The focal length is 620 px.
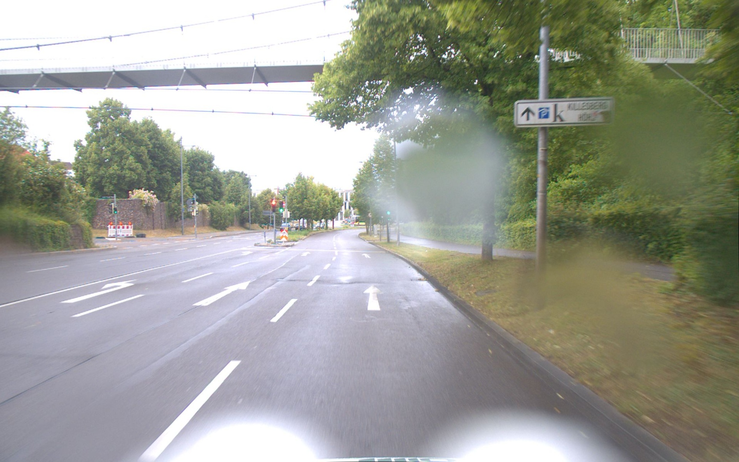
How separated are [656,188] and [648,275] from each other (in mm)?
7607

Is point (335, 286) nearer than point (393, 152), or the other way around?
point (335, 286)

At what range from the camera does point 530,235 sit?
2874 centimetres

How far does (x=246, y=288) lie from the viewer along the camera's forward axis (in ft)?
48.3

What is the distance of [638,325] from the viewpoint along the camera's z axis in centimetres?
679

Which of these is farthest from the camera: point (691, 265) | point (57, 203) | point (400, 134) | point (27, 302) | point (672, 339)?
point (57, 203)

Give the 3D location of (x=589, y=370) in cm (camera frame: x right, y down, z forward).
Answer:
(210, 134, 611)

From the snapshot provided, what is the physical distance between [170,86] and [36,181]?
451 inches

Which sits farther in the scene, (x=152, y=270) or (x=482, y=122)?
(x=152, y=270)

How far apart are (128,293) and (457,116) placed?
807cm

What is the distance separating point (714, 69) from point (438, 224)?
57.4 meters

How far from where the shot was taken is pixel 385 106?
47.5ft

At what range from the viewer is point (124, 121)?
228 ft

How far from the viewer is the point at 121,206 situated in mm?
58497

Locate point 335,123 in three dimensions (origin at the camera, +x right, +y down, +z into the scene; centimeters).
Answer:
(-105, -261, 1633)

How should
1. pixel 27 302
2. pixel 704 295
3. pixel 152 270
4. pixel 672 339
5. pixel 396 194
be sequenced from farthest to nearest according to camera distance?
1. pixel 396 194
2. pixel 152 270
3. pixel 27 302
4. pixel 704 295
5. pixel 672 339

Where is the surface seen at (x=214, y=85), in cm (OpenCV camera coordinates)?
(-652, -548, 2520)

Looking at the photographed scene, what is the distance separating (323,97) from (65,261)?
15154 mm

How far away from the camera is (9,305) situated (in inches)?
448

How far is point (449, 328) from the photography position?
9787 millimetres

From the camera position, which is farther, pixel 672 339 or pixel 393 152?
pixel 393 152

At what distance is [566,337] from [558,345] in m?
0.23

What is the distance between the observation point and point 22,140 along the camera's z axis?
33429 millimetres
